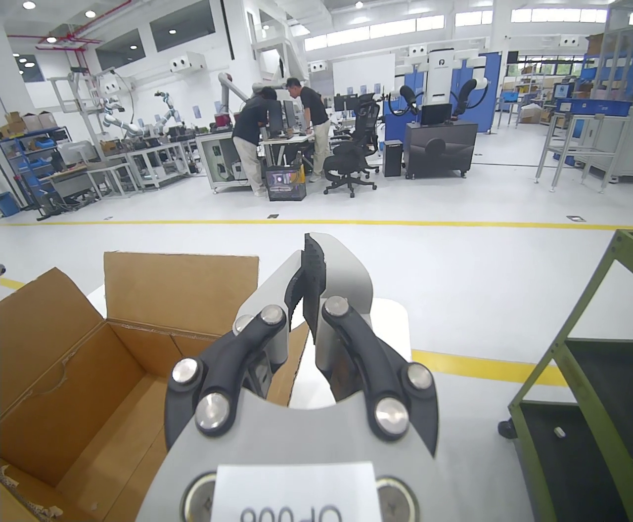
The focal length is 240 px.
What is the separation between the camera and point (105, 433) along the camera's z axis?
0.385m

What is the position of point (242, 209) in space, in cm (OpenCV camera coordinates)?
(-80.2, -53.4, 293.7)

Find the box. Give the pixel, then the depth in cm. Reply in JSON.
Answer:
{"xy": [98, 345], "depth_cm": 39.3}

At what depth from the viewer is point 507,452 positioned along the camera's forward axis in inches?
28.22

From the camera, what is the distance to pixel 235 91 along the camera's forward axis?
10.415 feet

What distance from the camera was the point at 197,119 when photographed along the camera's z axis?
596.8 cm

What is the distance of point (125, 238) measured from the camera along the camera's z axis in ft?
8.731

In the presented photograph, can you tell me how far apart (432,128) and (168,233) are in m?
3.403

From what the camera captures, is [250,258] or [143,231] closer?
[250,258]

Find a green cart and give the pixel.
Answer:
(568, 395)

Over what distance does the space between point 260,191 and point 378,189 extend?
1.554m

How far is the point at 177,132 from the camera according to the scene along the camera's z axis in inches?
198.10

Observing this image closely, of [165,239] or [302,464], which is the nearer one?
[302,464]

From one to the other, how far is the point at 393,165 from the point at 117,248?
3.534 meters

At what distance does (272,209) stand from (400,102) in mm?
2546

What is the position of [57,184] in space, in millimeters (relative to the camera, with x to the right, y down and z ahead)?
(-4486, -1255, 4023)

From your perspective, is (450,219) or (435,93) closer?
(450,219)

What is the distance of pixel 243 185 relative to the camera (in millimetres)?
3485

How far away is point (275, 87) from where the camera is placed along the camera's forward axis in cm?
311.4
